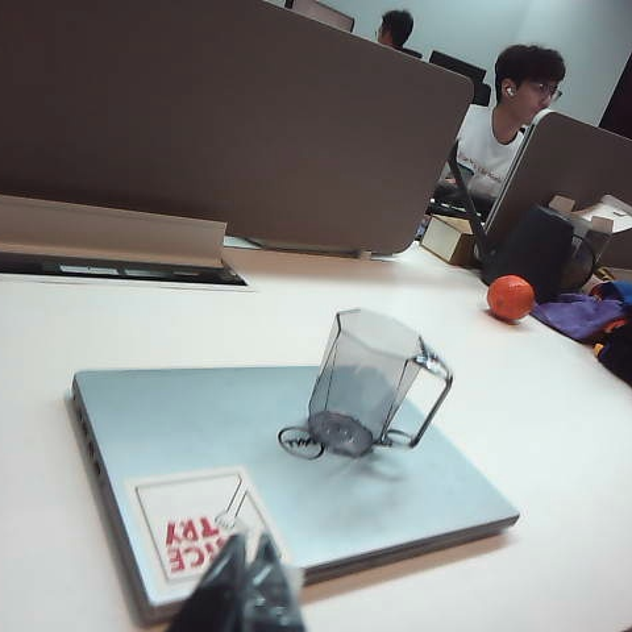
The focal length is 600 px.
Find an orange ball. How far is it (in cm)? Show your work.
Position in the image: (510, 292)
Edges: (510, 275), (510, 320)
Span in pixels = 320 − 275 = 45 px
Physical span ≈ 7.6 cm
Distance = focal length × physical span ÷ span in pixels = 600 × 7.6 ÷ 45 = 101.3 cm
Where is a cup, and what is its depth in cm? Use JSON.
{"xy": [374, 356], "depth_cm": 45.7}
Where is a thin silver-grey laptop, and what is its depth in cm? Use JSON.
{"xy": [190, 461], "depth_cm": 43.6}
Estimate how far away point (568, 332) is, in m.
1.060
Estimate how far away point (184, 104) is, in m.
0.763
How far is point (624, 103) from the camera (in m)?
1.499
